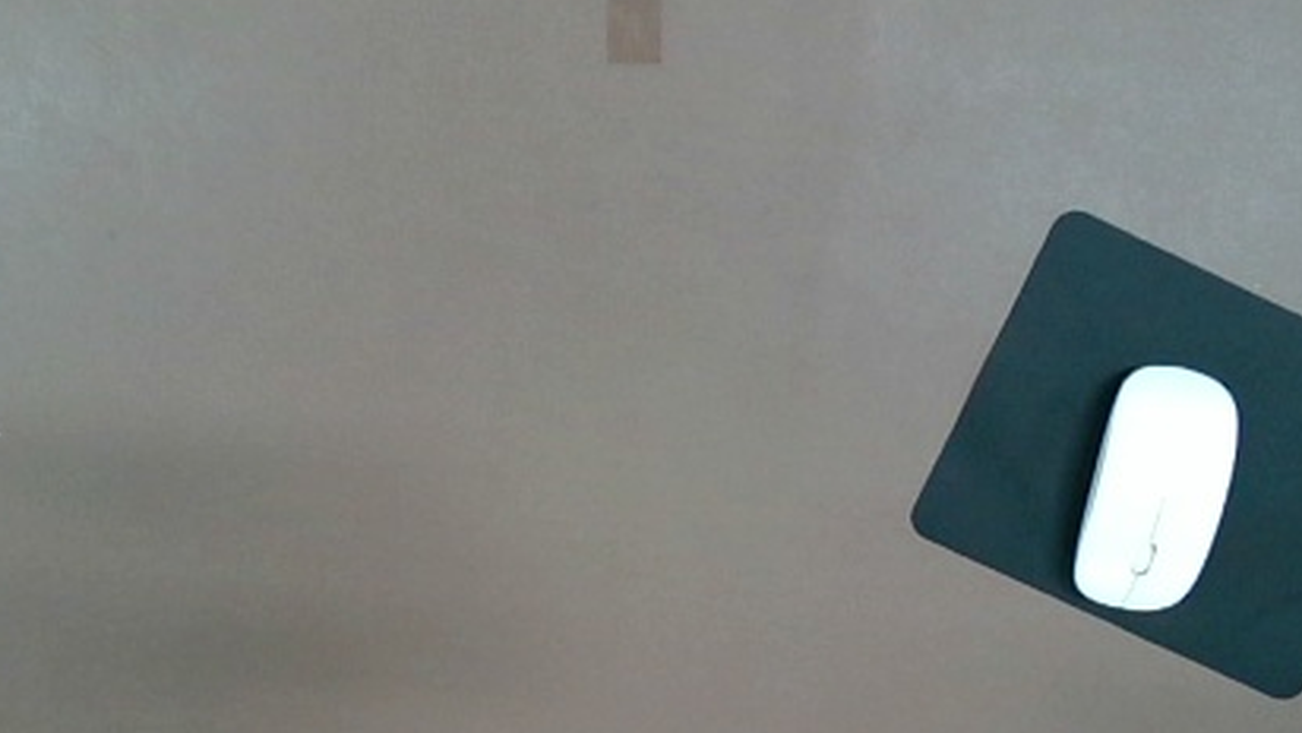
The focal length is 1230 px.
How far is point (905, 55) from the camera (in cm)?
53.5
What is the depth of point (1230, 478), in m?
0.56
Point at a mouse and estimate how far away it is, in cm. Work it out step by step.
Location: (1174, 424)
Opposite edges: (1128, 612), (1189, 370)
Apparent size = √((1189 - 1128)² + (612 - 370)²) = 250 px
Actual size ≈ 11.2 cm
Distance from the camera = focal length · actual size / apparent size = 1230 · 11.2 / 250 = 55.1 cm
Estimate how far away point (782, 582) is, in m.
0.57
